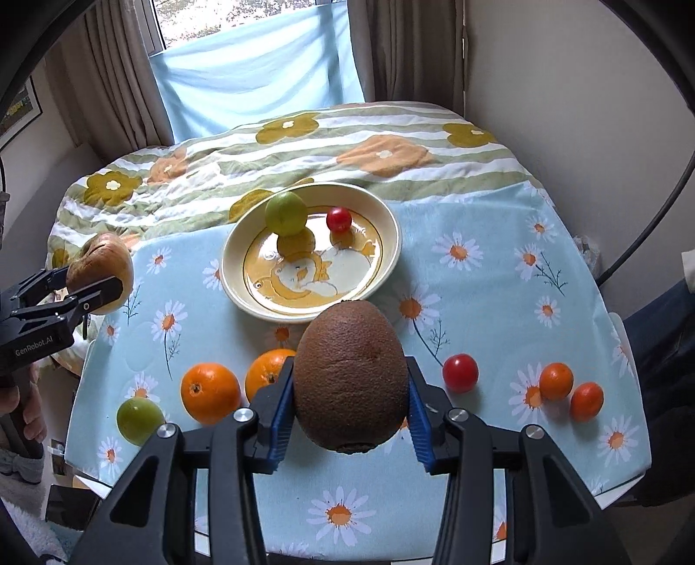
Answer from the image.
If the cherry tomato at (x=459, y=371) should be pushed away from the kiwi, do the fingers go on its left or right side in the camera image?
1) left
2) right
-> 1
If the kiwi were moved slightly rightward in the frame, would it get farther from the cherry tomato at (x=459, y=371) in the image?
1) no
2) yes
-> 1
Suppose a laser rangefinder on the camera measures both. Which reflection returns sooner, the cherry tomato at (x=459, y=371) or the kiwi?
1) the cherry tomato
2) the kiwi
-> 2
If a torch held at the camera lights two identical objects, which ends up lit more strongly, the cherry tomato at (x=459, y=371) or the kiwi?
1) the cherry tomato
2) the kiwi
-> 2
